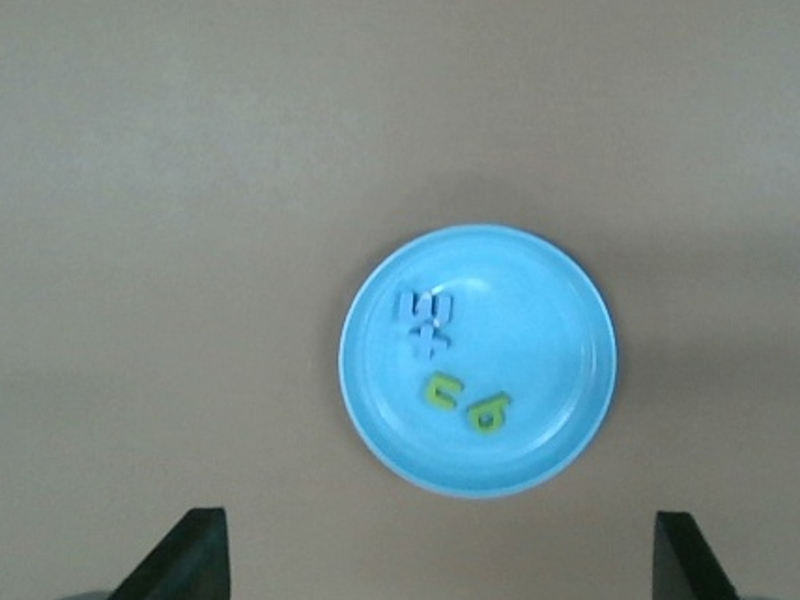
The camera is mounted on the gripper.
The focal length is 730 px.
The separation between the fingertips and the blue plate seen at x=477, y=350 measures 37.9 cm.
